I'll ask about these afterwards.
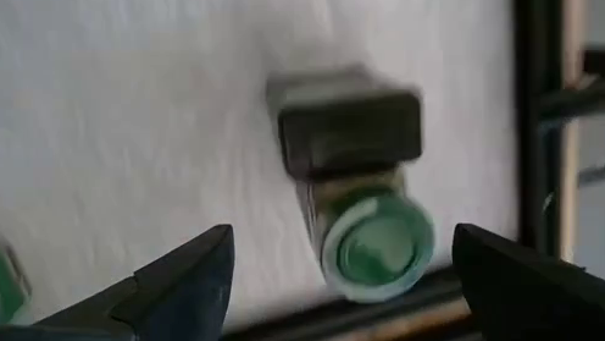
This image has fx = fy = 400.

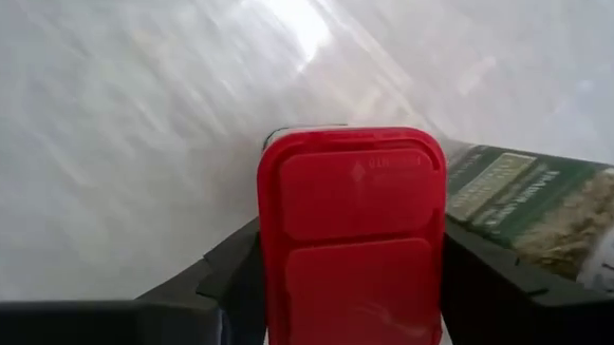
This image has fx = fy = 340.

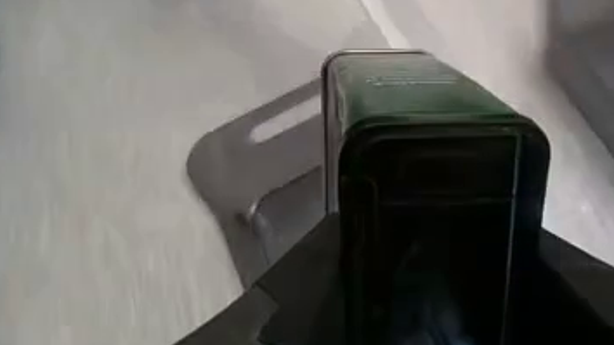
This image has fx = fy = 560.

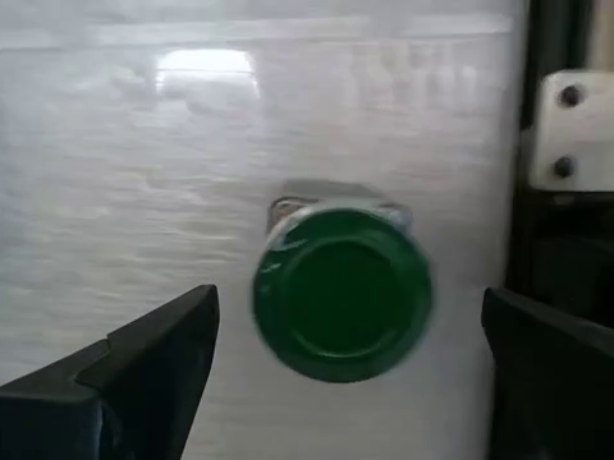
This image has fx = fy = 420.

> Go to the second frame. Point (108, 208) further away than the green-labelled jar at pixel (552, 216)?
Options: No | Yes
Yes
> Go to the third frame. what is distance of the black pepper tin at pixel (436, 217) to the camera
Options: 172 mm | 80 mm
80 mm
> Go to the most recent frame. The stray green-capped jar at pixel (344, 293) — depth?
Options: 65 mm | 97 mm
97 mm
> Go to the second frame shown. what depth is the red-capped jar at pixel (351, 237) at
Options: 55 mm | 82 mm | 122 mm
82 mm
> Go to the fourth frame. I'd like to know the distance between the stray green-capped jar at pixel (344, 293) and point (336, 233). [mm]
14 mm.
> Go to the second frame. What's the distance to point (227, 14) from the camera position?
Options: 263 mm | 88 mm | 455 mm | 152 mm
152 mm
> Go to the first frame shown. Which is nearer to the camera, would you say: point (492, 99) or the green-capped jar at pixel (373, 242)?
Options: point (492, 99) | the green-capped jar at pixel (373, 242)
the green-capped jar at pixel (373, 242)
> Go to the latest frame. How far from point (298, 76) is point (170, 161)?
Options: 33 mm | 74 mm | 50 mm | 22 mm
74 mm
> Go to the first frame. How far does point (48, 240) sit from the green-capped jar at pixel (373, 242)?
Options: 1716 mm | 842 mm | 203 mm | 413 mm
203 mm
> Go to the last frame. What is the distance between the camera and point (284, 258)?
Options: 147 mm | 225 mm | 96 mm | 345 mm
96 mm
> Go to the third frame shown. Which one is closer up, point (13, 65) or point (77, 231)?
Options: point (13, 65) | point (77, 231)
point (77, 231)
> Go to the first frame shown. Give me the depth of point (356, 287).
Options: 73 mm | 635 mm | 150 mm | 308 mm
150 mm
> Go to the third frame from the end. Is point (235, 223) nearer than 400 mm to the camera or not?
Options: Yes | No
Yes
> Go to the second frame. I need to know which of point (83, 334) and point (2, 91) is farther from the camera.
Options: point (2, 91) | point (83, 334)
point (2, 91)
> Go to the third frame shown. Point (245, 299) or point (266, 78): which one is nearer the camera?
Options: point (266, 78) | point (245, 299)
point (245, 299)
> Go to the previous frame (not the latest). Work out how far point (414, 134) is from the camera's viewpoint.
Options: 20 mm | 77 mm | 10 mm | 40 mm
77 mm
